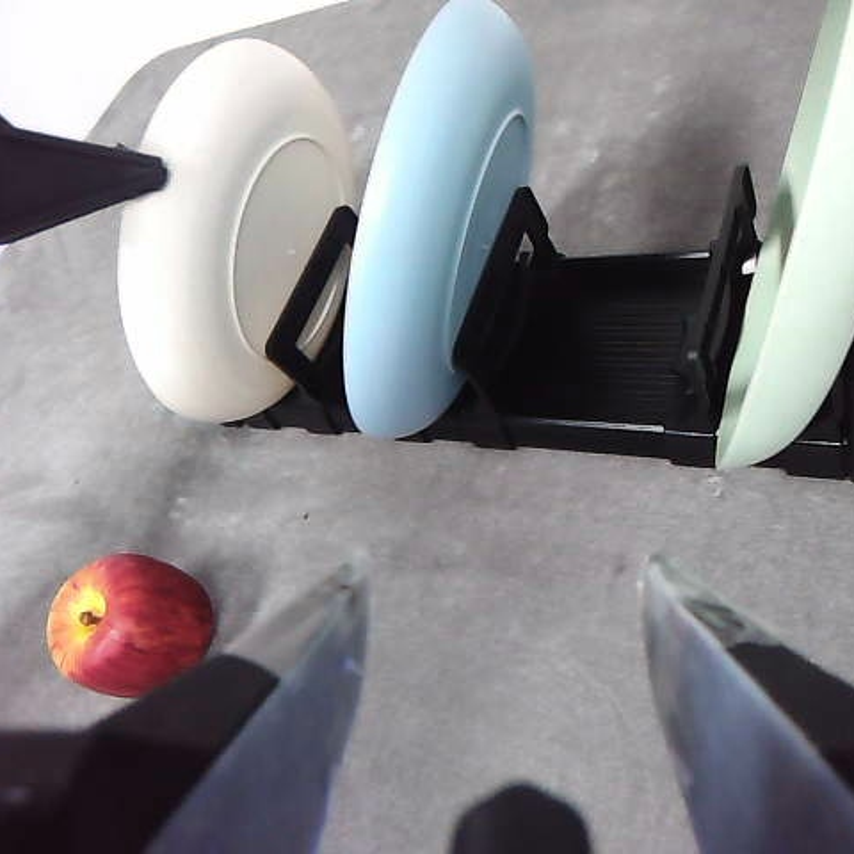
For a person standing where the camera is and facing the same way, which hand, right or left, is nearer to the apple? left
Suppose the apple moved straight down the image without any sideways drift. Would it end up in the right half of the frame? no
